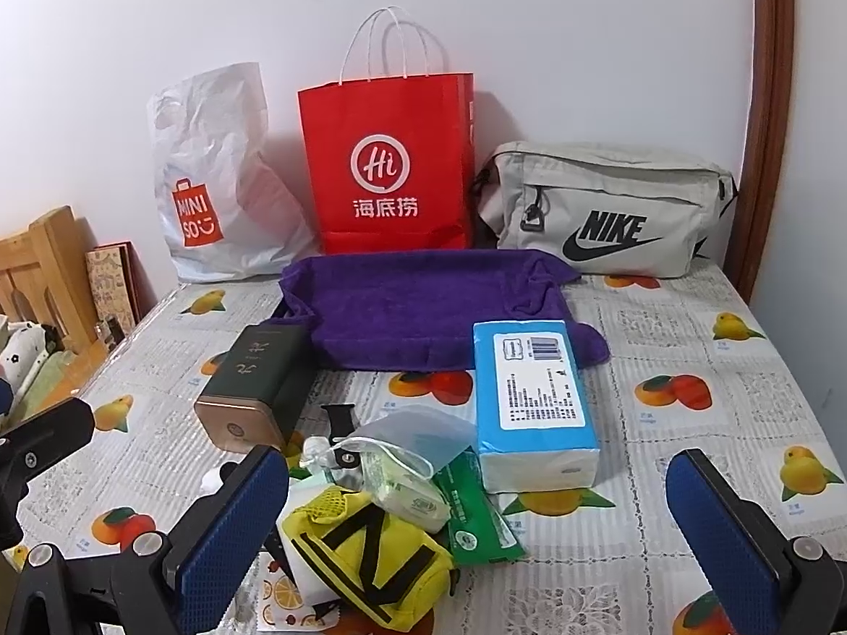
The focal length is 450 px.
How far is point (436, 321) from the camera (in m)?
0.53
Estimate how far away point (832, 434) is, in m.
0.48
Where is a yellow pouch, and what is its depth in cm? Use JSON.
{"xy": [382, 563], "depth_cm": 24.7}
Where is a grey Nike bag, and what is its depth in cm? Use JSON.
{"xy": [611, 210], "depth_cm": 57.6}
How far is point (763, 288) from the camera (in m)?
0.69
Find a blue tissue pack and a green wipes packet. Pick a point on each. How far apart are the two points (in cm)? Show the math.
Blue tissue pack: at (534, 429), depth ≈ 31.9 cm
Green wipes packet: at (478, 533), depth ≈ 29.2 cm
Offset in the image plane ≈ 8.3 cm
Depth offset = 31.9 - 29.2 = 2.7 cm
Total distance = √(offset in the image plane² + depth offset²) = √(8.3² + 2.7²) = 8.7 cm
